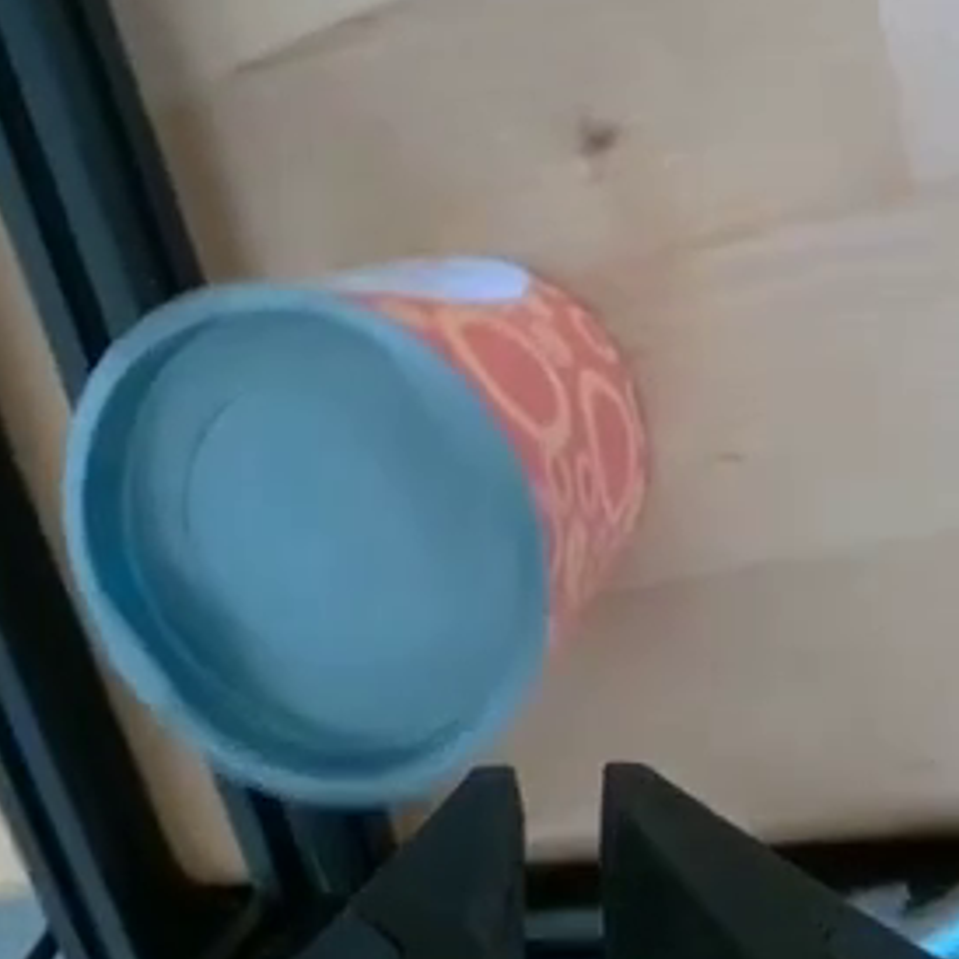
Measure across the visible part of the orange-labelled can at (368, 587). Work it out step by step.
Real size ≈ 6.6 cm
Edge pixels: (329, 283), (396, 803)
Size in the image = √((396 - 329)² + (803 - 283)²) = 524 px
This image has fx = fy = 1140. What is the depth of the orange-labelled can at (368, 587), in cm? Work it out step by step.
Depth = focal length · real size / size in the image = 1140 · 6.6 / 524 = 14.4 cm
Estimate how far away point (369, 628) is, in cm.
15.1
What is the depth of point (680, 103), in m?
0.166
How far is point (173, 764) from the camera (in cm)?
24.3
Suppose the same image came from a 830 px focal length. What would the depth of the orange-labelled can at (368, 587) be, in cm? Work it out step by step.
Depth = focal length · real size / size in the image = 830 · 6.6 / 524 = 10.5 cm
